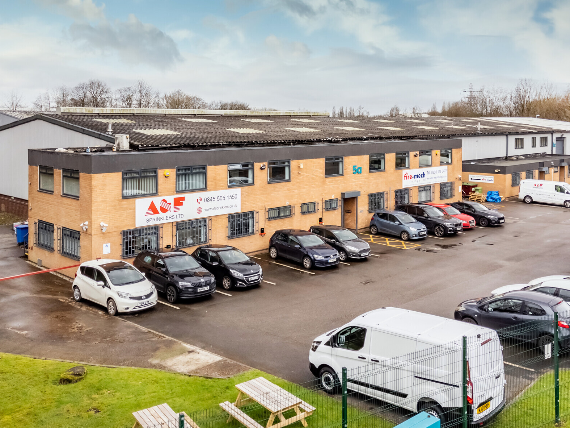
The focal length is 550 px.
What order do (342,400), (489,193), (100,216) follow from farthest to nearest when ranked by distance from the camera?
(489,193) → (100,216) → (342,400)

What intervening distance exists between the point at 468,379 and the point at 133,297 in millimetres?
11716

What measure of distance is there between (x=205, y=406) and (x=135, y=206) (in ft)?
42.9

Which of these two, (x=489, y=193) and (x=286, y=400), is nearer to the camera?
(x=286, y=400)

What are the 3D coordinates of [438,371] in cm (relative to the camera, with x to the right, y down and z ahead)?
(264, 271, 933)

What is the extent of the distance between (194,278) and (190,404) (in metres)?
8.29

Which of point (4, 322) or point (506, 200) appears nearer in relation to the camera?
point (4, 322)

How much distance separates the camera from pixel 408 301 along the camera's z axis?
18232 mm

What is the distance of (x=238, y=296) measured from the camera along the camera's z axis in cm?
1953

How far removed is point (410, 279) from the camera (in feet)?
69.2

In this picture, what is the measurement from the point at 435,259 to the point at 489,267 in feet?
8.25

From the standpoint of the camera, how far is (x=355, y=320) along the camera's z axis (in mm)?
11321

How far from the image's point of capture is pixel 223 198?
25101mm

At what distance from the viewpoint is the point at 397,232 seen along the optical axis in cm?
2918

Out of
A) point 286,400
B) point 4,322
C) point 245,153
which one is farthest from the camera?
point 245,153

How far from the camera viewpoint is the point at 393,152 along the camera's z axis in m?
33.3

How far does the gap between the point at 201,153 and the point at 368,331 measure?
50.8ft

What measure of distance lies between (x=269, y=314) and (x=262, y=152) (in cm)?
1121

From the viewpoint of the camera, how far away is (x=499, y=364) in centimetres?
974

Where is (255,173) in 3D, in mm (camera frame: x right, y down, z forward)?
(-1418, -1937, 26475)

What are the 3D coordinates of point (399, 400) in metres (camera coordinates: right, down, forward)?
(2.09, 3.39, 9.89)

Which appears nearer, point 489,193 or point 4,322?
point 4,322

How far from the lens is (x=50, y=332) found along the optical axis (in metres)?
15.9
